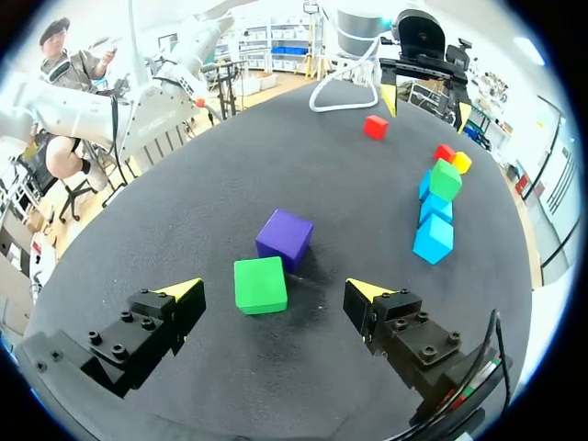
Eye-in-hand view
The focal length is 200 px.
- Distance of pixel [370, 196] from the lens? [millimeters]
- 192 mm
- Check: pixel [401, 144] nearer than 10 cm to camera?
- No
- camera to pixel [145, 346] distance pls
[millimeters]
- 41 mm
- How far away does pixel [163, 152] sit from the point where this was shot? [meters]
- 0.487 m
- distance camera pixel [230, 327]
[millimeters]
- 115 mm
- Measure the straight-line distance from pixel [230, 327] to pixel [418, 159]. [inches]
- 13.1 in
